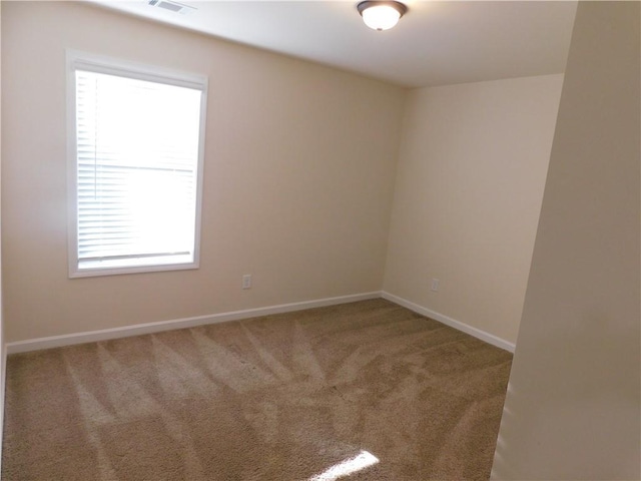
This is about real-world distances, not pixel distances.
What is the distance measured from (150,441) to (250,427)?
1.69ft

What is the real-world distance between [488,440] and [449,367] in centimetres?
90

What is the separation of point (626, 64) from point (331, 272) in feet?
12.5

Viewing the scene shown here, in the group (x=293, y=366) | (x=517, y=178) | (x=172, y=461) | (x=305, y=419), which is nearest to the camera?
(x=172, y=461)

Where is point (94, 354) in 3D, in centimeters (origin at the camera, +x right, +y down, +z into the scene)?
(-162, 82, 295)

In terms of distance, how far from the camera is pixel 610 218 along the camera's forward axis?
0.69m

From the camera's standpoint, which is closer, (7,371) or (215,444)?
(215,444)

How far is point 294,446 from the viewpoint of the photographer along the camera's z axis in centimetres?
217

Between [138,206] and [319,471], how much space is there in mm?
2324

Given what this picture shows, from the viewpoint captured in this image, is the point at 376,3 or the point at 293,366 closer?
the point at 376,3

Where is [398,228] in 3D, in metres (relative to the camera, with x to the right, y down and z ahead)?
(0.88, -0.13, 4.66)

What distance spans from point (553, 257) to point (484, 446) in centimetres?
194

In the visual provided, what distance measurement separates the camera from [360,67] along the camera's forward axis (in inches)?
148

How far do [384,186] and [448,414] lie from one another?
8.57 ft

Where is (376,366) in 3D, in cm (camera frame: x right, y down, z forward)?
(43, 96, 315)

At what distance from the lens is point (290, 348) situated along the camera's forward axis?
334 cm

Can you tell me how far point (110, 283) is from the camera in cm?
315

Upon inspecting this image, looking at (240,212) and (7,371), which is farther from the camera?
(240,212)

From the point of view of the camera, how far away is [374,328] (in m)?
3.93

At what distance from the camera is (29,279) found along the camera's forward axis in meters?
2.83

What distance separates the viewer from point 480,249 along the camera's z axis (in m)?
3.90

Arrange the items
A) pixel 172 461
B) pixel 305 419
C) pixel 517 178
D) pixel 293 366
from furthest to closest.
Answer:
pixel 517 178, pixel 293 366, pixel 305 419, pixel 172 461

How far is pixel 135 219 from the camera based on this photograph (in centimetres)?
322
